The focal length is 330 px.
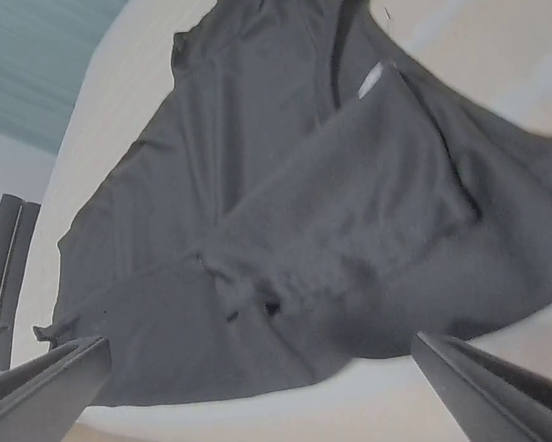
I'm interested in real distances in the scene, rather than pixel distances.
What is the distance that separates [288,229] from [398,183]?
0.211 feet

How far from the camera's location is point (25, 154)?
2133 millimetres

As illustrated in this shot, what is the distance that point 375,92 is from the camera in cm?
16.1

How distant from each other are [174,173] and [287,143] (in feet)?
0.476

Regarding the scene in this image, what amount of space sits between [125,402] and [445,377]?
0.277 m

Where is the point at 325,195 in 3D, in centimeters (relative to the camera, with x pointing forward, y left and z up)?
(17.3, -2.6, 1.3)

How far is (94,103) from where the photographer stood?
2.516ft

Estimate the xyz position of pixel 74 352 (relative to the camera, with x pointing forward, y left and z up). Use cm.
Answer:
(7.8, 5.4, -3.7)

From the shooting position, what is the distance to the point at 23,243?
1.926m

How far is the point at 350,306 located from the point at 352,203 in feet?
0.162

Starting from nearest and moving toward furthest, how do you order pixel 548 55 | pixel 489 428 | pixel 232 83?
pixel 489 428 → pixel 548 55 → pixel 232 83

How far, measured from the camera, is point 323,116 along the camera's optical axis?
194 mm

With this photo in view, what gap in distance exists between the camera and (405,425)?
0.129 meters

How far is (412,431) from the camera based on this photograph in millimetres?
129

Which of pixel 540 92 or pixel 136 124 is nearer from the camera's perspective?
pixel 540 92

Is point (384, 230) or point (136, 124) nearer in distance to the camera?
point (384, 230)

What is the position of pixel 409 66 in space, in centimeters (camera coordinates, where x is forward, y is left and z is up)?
(16.4, -7.5, 8.3)

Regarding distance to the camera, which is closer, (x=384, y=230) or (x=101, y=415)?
(x=384, y=230)

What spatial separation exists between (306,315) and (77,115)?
3.663 ft

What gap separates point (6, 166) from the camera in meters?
1.986

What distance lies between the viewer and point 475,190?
124 millimetres

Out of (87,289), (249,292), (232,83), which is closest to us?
(249,292)

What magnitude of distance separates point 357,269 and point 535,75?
0.398 feet
